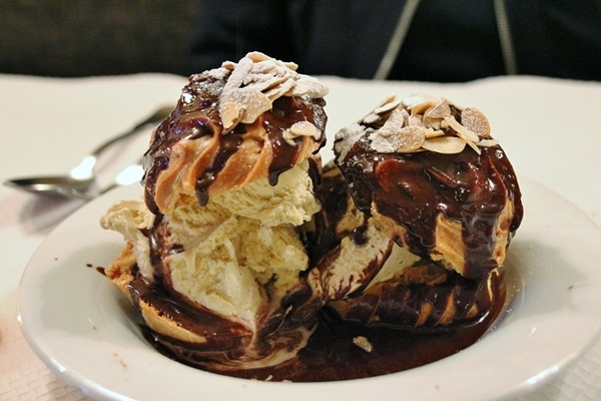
longest side of the toasted almond flake located at (398,139): 17 millimeters
the dessert located at (315,230) width estimate: 138 millimeters
the toasted almond flake located at (398,139) width, estimated: 10 millimeters
